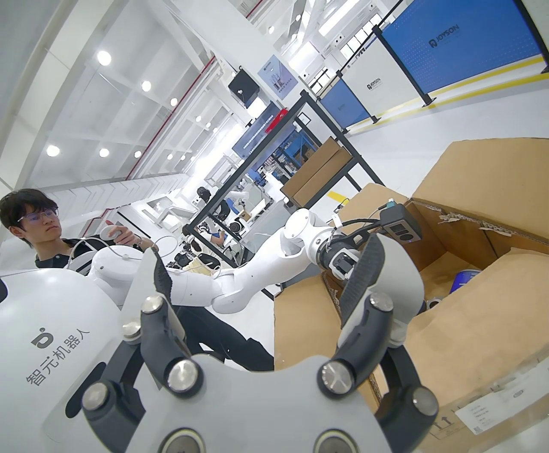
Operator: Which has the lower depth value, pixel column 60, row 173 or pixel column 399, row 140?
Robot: pixel column 399, row 140
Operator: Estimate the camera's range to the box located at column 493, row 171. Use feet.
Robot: 0.9
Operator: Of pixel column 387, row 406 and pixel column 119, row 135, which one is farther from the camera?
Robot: pixel column 119, row 135
